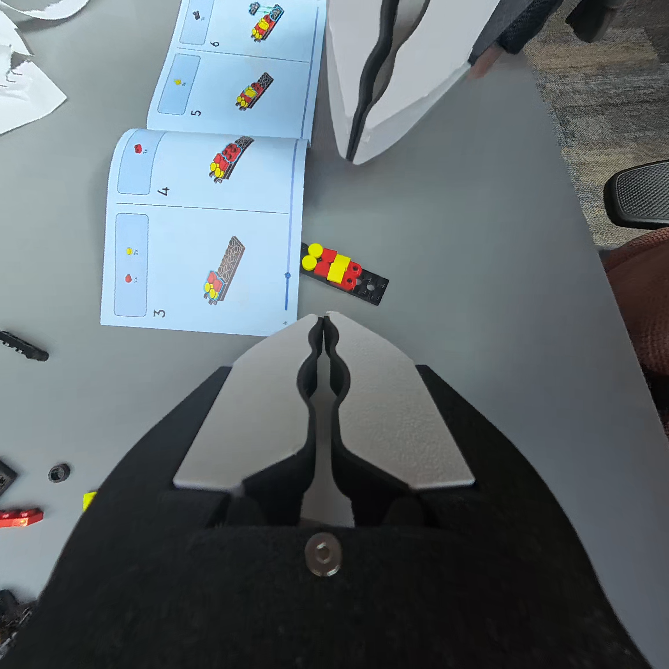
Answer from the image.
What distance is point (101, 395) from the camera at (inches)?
Point (101, 395) sits about 6.2 inches away.
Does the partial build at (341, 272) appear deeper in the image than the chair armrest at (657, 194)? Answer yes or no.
no
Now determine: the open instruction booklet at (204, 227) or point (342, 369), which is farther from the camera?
The open instruction booklet at (204, 227) is further away.
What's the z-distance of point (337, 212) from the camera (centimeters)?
Close to 19.1 centimeters.
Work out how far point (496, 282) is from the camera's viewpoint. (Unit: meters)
I'd estimate 0.185 meters.
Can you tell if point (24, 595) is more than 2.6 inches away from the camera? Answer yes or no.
yes
